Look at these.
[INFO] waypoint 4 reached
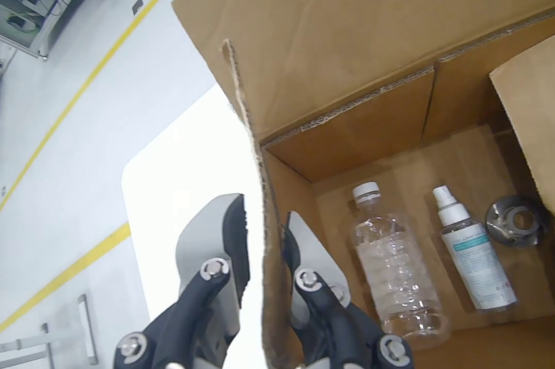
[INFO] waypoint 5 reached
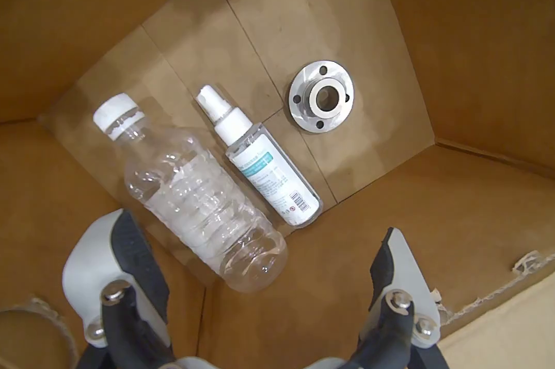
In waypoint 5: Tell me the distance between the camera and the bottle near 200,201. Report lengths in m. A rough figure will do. Looks like 0.20 metres.
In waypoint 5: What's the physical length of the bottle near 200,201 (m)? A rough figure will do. Best guess, 0.19 metres.
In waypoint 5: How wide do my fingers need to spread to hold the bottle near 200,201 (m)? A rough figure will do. I'd put it at 0.07 metres.
